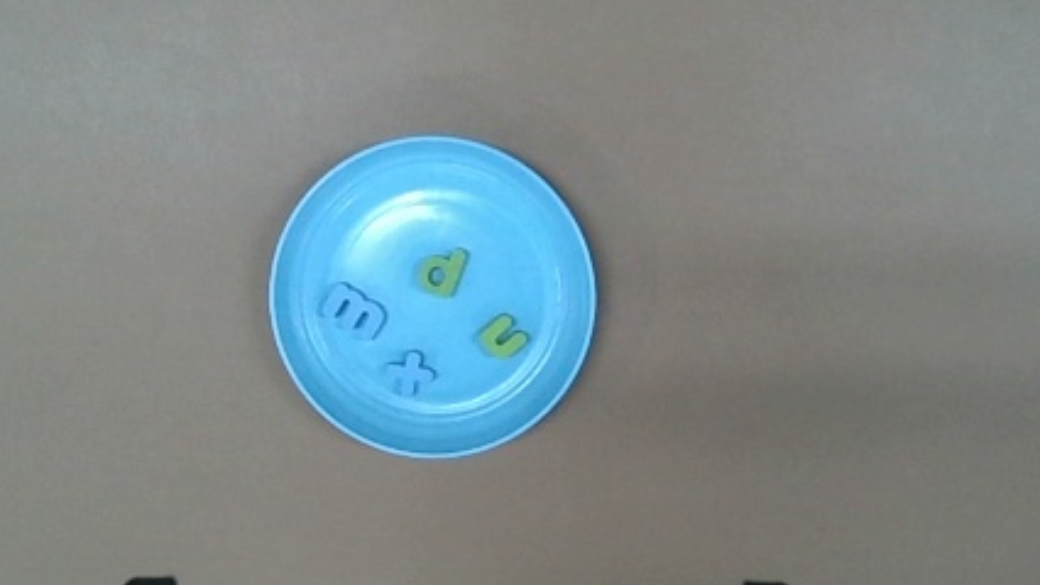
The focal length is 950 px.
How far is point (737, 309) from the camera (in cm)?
61.2
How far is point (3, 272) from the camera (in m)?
0.599
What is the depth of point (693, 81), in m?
0.593
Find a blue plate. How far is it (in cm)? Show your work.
Position in the image: (431, 290)
Endpoints: (270, 297), (595, 297)
Apparent size = 595 − 270 = 325 px
Physical size ≈ 20.0 cm
Distance from the camera = focal length × physical size ÷ apparent size = 950 × 20.0 ÷ 325 = 58.5 cm
